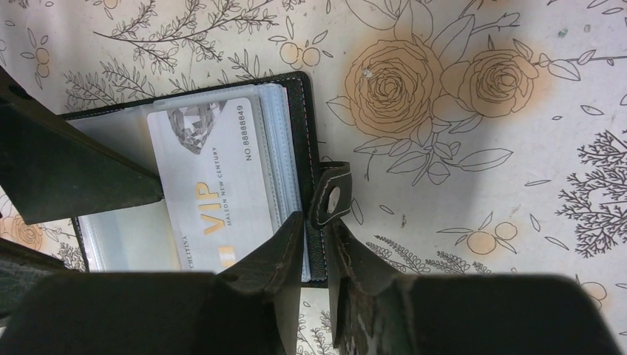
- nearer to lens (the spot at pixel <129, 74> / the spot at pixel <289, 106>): spot at pixel <289, 106>
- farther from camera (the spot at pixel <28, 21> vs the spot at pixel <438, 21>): spot at pixel <28, 21>
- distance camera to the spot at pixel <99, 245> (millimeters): 186
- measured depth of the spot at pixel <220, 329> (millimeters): 38
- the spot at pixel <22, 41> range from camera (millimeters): 183
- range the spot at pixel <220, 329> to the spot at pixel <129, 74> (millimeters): 175
